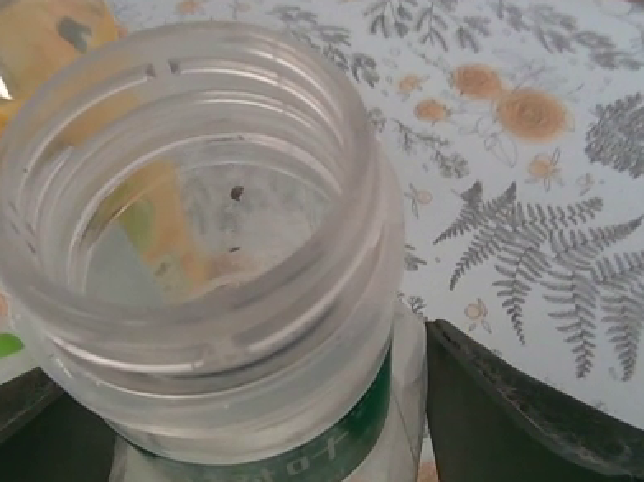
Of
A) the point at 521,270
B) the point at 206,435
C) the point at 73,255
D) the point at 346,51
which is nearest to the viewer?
the point at 206,435

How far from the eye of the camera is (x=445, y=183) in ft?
1.209

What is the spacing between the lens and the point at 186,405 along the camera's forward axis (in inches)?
3.30

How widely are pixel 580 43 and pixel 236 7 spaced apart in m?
0.235

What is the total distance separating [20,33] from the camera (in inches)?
6.95

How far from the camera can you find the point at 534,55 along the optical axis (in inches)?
16.64

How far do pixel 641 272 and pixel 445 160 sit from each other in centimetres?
11.8

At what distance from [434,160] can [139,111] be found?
11.25 inches

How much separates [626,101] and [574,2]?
0.095 metres

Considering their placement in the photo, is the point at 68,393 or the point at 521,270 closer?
the point at 68,393

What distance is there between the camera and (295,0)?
1.530 ft

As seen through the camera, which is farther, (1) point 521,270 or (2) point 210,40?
(1) point 521,270

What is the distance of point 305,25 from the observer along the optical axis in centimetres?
45.0

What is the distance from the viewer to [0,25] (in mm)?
174

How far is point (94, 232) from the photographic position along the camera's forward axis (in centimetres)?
11.5

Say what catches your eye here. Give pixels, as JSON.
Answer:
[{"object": "green label band", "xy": [292, 469]}]

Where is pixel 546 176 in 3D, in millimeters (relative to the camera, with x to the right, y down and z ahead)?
(124, -36, 367)

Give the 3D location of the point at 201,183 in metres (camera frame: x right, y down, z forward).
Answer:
(-0.023, -0.011, 0.123)
